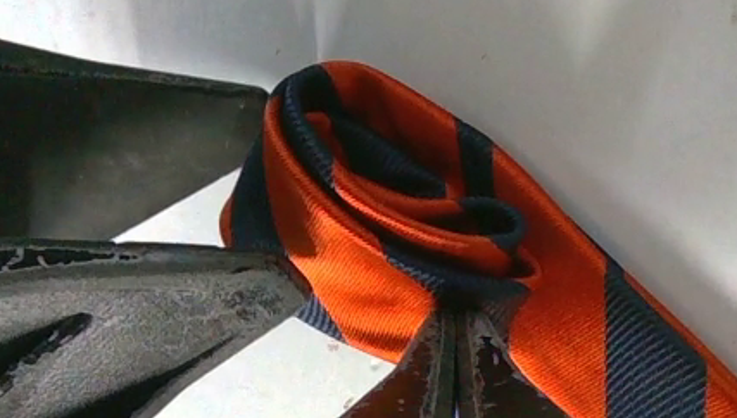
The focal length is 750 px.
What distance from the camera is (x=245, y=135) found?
6.82 inches

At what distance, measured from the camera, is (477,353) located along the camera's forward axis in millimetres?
115

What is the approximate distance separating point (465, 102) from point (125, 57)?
11.5 cm

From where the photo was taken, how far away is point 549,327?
0.449ft

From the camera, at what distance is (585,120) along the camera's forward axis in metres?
0.14

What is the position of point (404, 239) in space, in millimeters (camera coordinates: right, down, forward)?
(7, 5, 126)

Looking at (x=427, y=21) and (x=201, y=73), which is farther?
(x=201, y=73)

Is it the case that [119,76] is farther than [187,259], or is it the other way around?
[119,76]

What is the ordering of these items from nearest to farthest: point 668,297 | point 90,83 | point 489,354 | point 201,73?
1. point 489,354
2. point 668,297
3. point 90,83
4. point 201,73

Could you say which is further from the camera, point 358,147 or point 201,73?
point 201,73

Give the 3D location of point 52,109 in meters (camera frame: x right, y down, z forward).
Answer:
(-0.065, -0.020, 0.163)

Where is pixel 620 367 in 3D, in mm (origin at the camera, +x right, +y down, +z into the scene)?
(47, 29, 131)

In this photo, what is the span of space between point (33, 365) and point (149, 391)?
0.78 inches

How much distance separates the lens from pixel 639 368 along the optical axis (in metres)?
0.13

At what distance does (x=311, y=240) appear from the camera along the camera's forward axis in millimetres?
131

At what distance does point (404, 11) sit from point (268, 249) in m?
0.06

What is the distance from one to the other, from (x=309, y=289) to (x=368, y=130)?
0.103ft

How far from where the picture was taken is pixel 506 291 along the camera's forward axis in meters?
0.13

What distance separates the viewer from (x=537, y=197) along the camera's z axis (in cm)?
14.2

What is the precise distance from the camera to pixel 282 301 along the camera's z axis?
13.2 cm

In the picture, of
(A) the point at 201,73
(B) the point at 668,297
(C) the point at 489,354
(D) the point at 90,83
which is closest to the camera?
(C) the point at 489,354

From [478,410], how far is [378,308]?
4.5 centimetres
